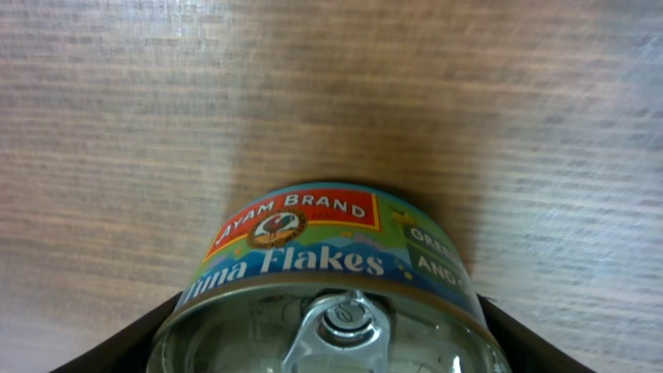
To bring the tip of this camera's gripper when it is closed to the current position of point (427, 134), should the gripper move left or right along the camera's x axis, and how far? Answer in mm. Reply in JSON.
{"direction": "right", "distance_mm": 21}

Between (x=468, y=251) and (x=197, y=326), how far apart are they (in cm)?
6.8

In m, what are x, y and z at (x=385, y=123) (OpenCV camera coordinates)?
(0.012, -0.013, 0.072)

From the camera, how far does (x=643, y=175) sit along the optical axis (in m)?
0.069

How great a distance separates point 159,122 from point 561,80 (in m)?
0.086

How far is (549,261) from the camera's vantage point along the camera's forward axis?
0.282 ft

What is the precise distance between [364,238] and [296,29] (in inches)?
1.66

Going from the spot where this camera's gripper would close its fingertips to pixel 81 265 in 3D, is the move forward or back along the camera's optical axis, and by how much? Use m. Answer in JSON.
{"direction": "forward", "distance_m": 0.028}

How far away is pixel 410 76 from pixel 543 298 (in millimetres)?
75

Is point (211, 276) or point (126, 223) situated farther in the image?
point (126, 223)

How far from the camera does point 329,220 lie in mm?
69

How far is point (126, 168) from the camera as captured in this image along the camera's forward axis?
91mm

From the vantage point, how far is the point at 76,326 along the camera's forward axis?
0.501 feet

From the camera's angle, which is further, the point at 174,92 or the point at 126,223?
the point at 126,223

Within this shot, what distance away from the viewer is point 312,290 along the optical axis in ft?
0.200

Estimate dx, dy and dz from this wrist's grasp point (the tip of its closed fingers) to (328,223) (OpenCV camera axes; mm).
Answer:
(0, -27, -26)

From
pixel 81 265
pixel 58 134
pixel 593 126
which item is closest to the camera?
pixel 593 126

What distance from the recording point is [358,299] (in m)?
0.063

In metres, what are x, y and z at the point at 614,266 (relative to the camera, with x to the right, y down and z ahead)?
(0.072, 0.020, 0.084)

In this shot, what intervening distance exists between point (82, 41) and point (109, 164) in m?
0.032

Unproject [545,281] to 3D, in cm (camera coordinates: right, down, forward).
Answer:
(5.9, 2.6, 9.0)

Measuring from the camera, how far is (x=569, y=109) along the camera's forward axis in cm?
6.4

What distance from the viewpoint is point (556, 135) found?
67 mm

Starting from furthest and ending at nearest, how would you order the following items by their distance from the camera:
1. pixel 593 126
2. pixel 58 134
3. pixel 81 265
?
pixel 81 265 → pixel 58 134 → pixel 593 126

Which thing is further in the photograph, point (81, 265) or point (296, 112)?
point (81, 265)

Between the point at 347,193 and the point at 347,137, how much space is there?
0.013 meters

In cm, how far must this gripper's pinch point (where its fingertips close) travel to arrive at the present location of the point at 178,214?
5.1
